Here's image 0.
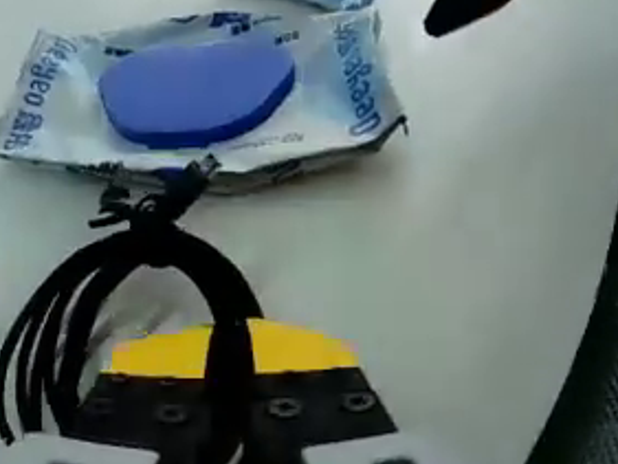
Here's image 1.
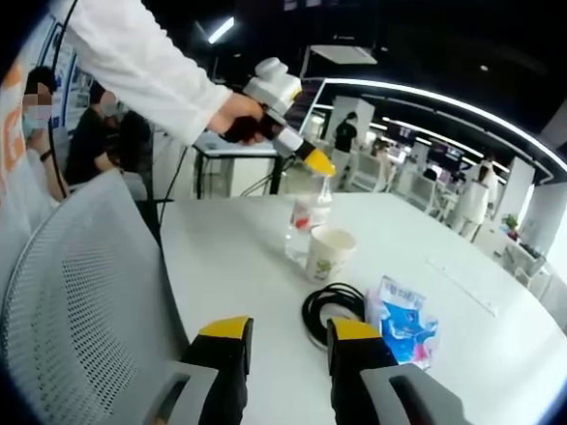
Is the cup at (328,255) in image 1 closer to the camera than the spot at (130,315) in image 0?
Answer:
Nope.
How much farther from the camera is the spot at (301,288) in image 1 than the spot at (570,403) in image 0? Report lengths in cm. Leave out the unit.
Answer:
14.9
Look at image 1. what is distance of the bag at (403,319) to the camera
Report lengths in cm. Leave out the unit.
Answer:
22.7
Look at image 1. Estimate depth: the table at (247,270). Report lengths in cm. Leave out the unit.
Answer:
31.4
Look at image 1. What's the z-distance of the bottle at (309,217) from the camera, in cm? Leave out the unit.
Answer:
32.1
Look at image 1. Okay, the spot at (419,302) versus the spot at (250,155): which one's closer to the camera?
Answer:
spot at (419,302)
